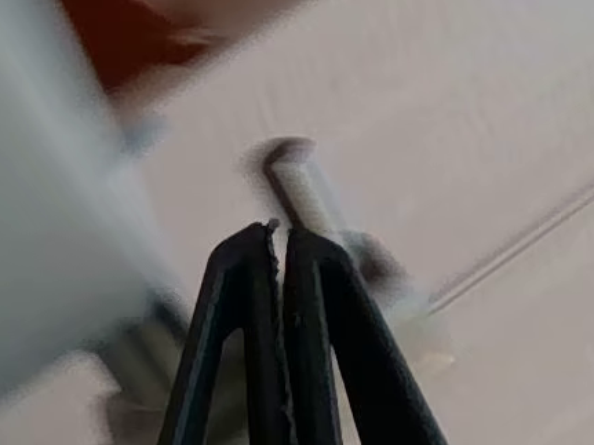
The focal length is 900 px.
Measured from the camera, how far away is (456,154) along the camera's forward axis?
97.1 centimetres

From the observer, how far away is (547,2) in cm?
97.8

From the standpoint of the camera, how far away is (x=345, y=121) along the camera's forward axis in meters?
0.944

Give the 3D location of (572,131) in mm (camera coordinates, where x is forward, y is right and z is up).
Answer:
(994, 285, 94)

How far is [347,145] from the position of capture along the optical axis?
946 millimetres

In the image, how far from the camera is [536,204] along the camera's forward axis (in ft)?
3.255

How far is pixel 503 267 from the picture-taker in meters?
0.989

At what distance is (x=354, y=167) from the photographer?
948 mm

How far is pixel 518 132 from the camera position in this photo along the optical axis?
0.983m

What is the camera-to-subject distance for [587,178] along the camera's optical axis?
3.286 feet
